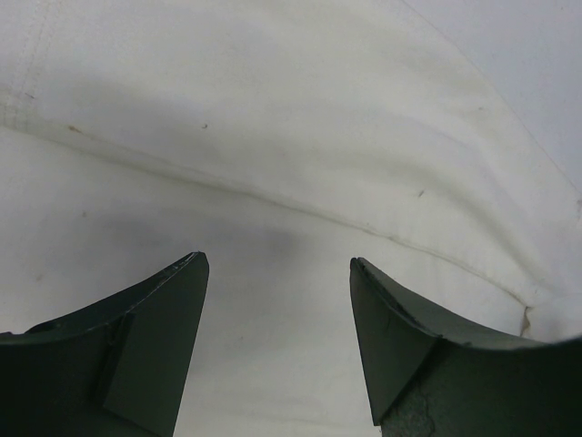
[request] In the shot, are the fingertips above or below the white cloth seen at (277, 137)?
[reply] below
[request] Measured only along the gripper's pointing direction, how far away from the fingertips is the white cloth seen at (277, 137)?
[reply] 0.066 metres
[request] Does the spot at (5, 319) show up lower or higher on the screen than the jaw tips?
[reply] lower
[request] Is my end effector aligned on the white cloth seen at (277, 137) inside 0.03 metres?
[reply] yes
